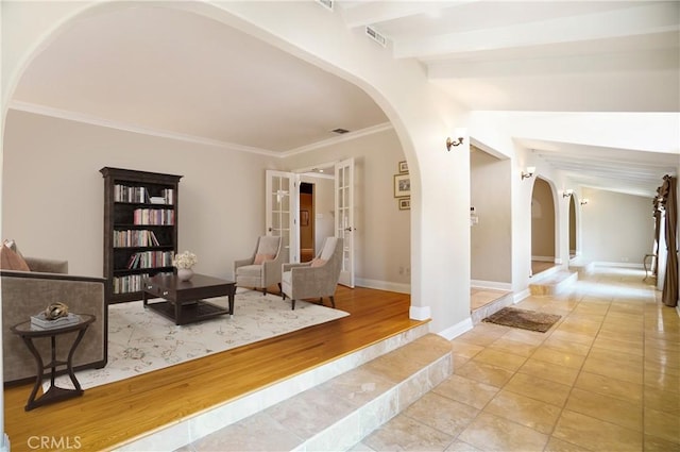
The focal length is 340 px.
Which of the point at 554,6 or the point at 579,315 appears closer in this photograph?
the point at 554,6

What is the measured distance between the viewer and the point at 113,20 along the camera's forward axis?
262 cm

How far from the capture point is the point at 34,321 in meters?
2.00

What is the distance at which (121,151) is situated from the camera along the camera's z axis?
5160mm

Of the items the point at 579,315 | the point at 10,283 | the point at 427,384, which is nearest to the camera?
the point at 10,283

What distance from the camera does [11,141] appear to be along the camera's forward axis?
4277mm

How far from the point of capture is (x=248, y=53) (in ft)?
10.3

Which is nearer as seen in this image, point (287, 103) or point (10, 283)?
point (10, 283)

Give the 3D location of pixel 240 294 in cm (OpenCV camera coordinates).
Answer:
(-149, 102, 512)

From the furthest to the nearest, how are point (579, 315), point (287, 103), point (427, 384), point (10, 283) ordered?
point (579, 315)
point (287, 103)
point (427, 384)
point (10, 283)

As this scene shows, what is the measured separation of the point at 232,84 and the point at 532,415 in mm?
4144

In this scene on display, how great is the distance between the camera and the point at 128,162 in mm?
5219

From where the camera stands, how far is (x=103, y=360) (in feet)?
8.11

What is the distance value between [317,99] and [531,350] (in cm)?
382

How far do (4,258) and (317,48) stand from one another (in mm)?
2626

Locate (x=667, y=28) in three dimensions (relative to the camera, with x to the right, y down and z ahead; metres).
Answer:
(2.23, -1.34, 2.31)

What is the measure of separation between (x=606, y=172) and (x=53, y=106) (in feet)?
33.2

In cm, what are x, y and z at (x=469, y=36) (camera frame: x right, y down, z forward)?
(112, -164, 294)

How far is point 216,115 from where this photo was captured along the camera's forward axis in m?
4.82

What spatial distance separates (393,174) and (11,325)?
4.54 metres

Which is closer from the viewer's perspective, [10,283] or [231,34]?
[10,283]

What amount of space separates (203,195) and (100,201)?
152cm

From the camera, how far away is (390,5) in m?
2.49
